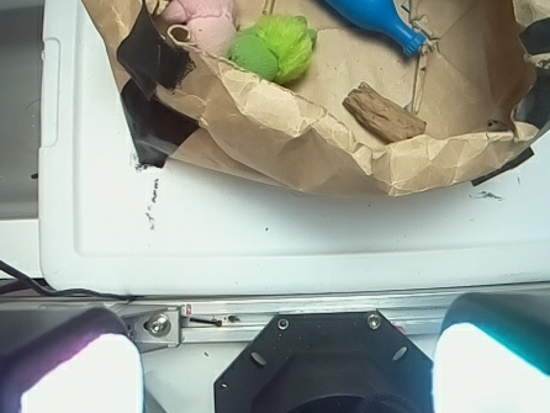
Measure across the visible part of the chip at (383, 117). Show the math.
Real size ~ 2.5 cm
Edge pixels: (373, 133), (393, 102)
Size in pixels = sqrt((393 - 373)**2 + (133 - 102)**2) = 37 px
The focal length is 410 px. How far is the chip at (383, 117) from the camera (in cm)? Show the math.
Depth = focal length * real size / size in pixels = 410 * 2.5 / 37 = 27.7 cm
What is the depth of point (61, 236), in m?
0.29
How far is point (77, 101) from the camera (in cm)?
29.9
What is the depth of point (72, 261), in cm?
28.9
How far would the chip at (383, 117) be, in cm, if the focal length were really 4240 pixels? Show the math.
Depth = focal length * real size / size in pixels = 4240 * 2.5 / 37 = 286.5 cm
